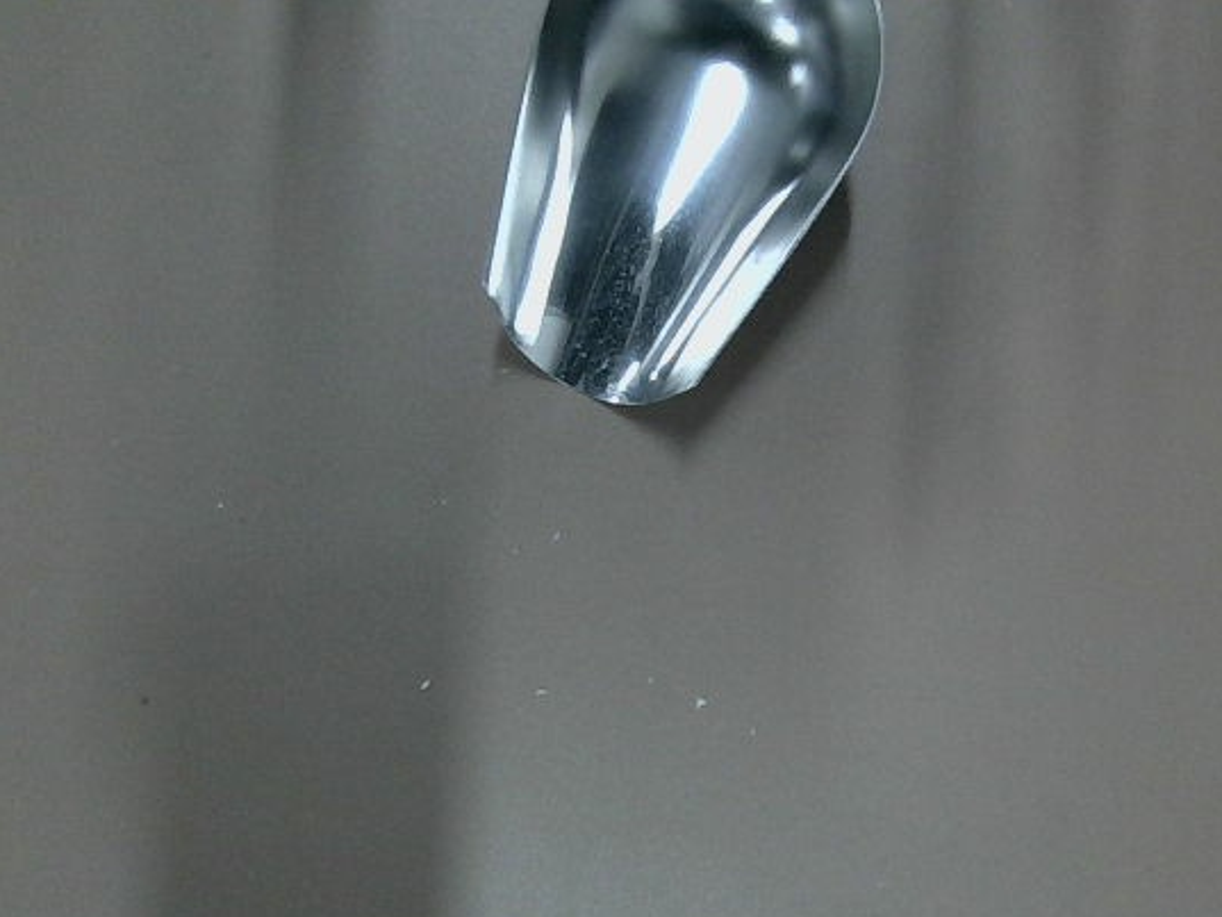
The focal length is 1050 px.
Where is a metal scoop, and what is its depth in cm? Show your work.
Pixel: (692, 128)
Edge pixels: (514, 155), (815, 214)
Size in the image = √((815 - 514)² + (214 - 155)²) = 307 px
Actual size ≈ 9.0 cm
Depth = focal length · actual size / size in the image = 1050 · 9.0 / 307 = 30.8 cm
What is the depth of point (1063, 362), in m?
0.34
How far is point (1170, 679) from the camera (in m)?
0.34
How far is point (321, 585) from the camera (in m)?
0.32
